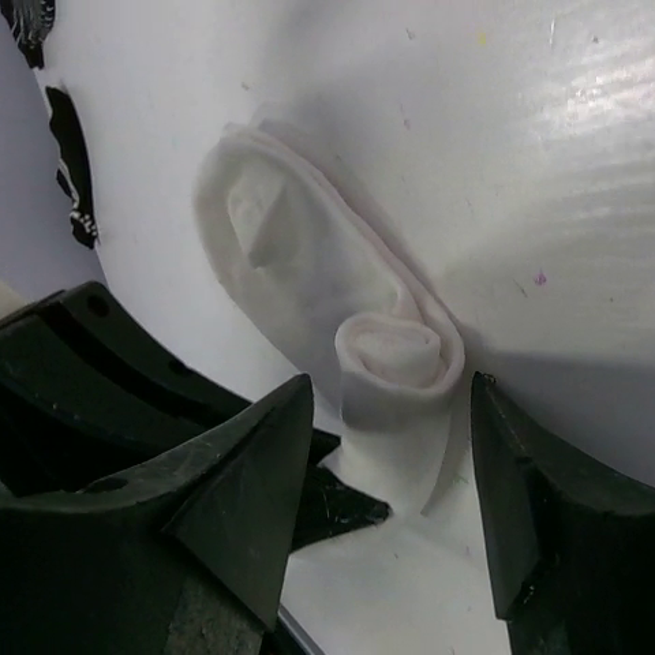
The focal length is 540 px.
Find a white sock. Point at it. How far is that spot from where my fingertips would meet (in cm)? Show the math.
Where the fingertips would meet: pixel (390, 391), depth ≈ 14.9 cm
White sock: pixel (309, 272), depth ≈ 19.8 cm
Ahead = object depth - fingertip depth = 19.8 - 14.9 = 4.9 cm
Right of the fingertips ≈ -3.2 cm
Down from the fingertips ≈ -3.8 cm
Distance = √(ahead² + right² + down²) = √(4.9² + (-3.2)² + (-3.8)²) = 7.0 cm
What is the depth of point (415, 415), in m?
0.149
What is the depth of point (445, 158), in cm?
13.4
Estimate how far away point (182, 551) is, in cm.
6.7
